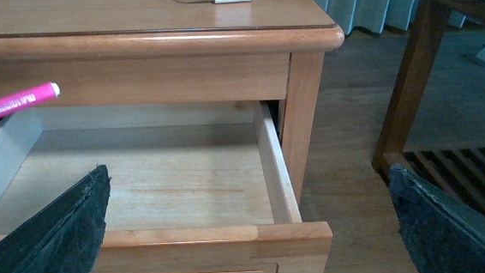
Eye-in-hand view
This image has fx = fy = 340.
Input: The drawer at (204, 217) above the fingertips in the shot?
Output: no
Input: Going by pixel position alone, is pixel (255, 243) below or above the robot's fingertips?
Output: below
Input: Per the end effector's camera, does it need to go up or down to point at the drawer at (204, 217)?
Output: down
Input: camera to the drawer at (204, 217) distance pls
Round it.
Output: 15 inches
